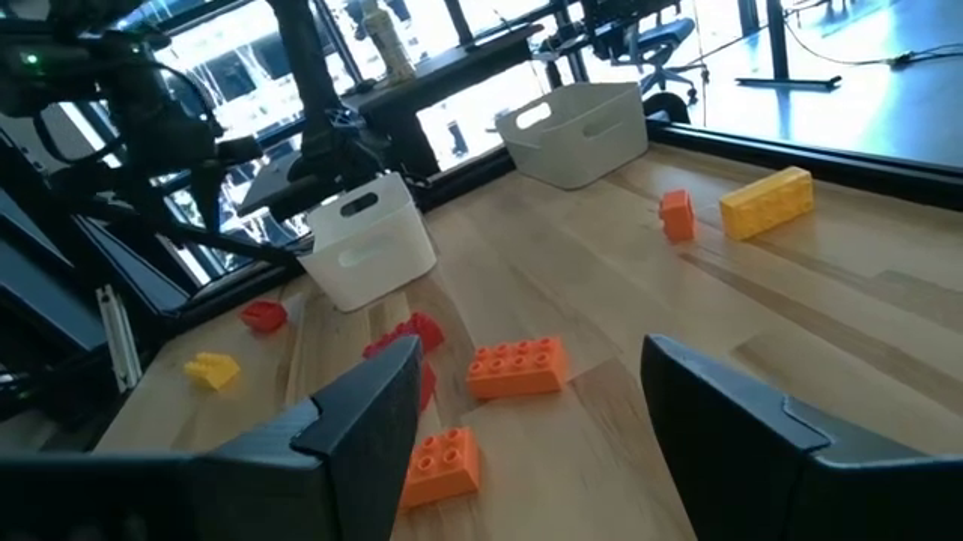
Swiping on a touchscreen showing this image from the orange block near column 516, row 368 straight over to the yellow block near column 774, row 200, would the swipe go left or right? right
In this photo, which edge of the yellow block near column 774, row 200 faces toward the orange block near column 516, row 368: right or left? left
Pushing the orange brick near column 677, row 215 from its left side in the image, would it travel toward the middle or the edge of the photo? the edge
